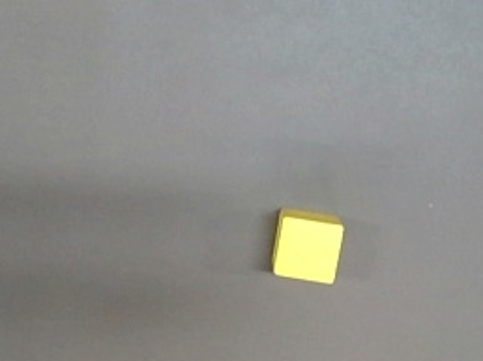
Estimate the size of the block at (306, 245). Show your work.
Actual size ≈ 5.7 cm
Opposite edges: (274, 241), (344, 251)
Size in the image = √((344 - 274)² + (251 - 241)²) = 71 px
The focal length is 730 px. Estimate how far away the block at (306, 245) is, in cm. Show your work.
Depth = focal length × actual size / size in the image = 730 × 5.7 / 71 = 58.6 cm
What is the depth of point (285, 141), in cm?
61.9
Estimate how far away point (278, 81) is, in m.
0.61
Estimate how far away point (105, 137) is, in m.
0.62
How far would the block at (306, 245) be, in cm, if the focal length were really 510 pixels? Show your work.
Depth = focal length × actual size / size in the image = 510 × 5.7 / 71 = 40.9 cm
